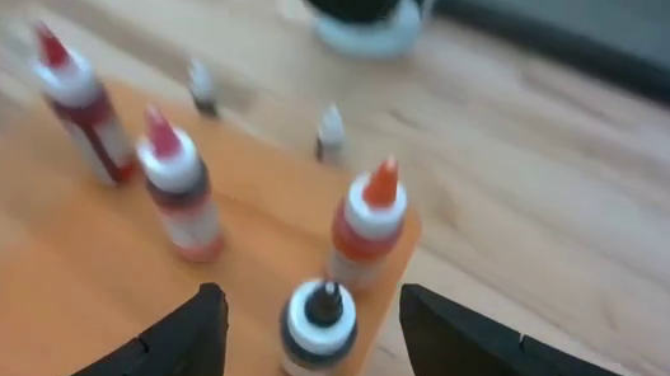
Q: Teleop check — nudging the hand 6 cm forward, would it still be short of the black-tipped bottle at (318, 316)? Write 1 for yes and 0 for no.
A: 0
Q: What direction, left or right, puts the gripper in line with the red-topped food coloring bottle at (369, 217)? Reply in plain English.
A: Compared with the jaws, the red-topped food coloring bottle at (369, 217) is off to the right.
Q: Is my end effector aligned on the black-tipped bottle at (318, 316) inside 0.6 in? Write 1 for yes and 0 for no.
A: 0
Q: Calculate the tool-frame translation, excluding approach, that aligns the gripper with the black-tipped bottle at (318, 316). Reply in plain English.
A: To line the gripper up with the black-tipped bottle at (318, 316) in its own frame, it should move 6 mm right and 33 mm down.
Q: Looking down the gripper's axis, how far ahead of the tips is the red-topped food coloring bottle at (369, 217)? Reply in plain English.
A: Depth-wise, along the approach, the red-topped food coloring bottle at (369, 217) lies in front of the fingers by 83 mm.
